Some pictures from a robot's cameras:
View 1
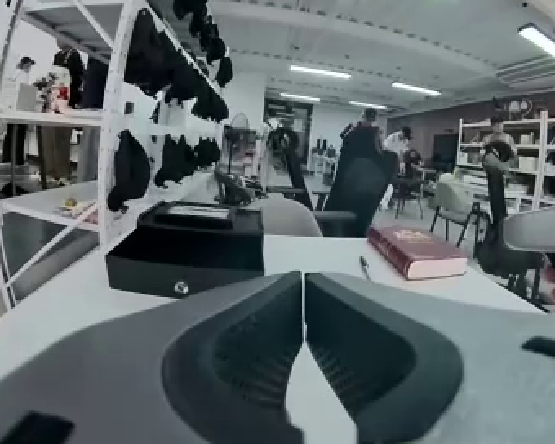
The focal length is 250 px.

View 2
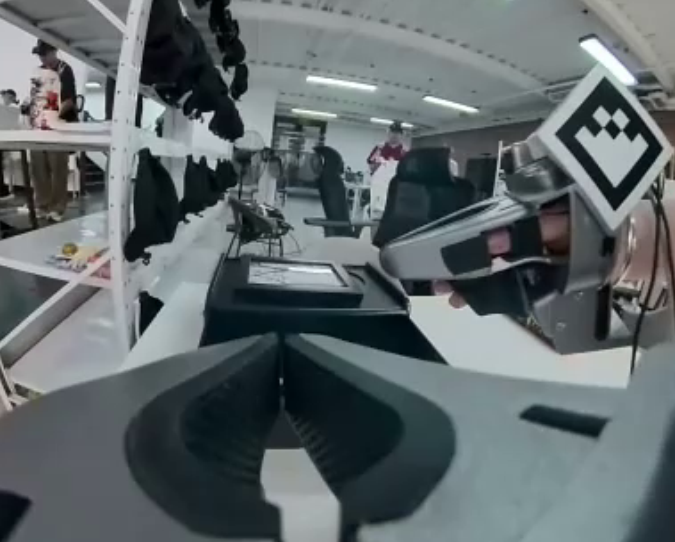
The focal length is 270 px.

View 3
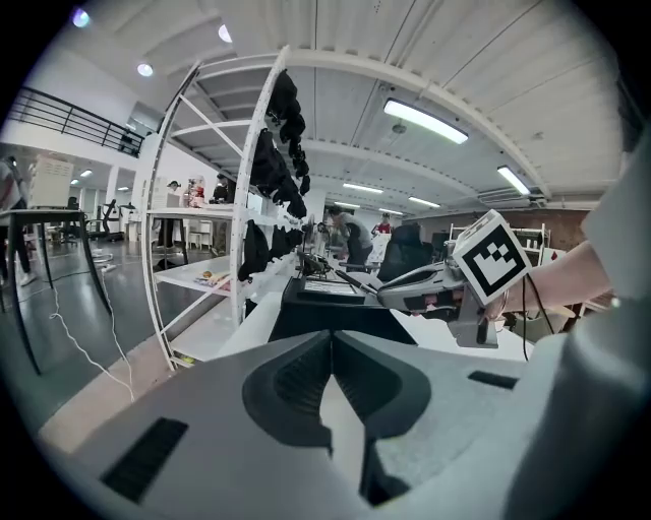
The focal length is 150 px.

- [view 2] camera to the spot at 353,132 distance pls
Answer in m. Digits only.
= 4.7
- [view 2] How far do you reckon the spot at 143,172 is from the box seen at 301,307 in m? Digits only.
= 0.5
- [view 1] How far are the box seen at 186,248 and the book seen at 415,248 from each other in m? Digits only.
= 0.5
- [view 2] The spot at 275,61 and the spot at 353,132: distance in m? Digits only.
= 2.0
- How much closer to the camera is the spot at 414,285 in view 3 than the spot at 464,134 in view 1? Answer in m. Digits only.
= 3.5
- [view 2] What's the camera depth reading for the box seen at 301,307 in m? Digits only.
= 0.3
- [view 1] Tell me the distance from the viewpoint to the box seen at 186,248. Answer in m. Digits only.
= 0.5
